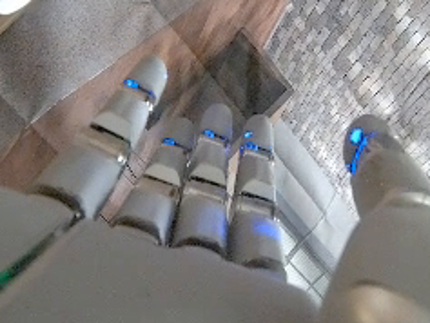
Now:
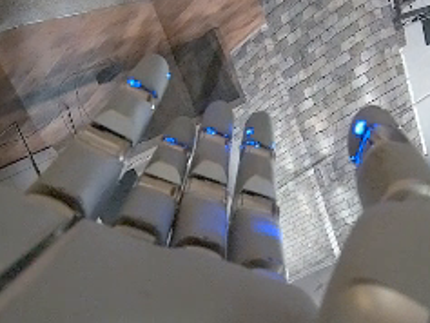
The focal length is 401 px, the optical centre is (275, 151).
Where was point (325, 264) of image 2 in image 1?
hidden
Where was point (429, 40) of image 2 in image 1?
out of view
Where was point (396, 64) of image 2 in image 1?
out of view
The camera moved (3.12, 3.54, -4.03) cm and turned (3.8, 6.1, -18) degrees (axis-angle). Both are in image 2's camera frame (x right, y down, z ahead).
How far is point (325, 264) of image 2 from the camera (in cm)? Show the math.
In image 1: hidden, so can't triangulate
Estimated depth ≈ 80.8 cm
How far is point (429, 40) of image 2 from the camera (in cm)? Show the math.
In image 1: out of view, so can't triangulate
Estimated depth ≈ 87.7 cm
